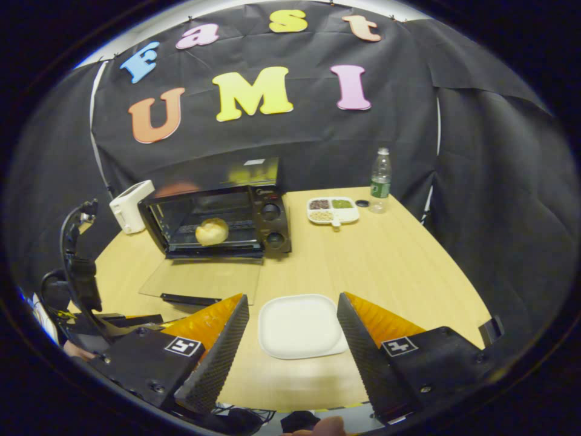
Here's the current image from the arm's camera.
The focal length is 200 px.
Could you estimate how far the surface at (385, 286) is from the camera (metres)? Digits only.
0.329
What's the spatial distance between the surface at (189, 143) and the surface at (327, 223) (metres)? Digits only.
0.756
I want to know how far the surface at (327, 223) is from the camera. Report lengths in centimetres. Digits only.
54.3
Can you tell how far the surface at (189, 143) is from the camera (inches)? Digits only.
30.1
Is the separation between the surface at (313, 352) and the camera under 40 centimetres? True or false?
true
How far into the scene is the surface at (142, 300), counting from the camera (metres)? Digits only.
0.311
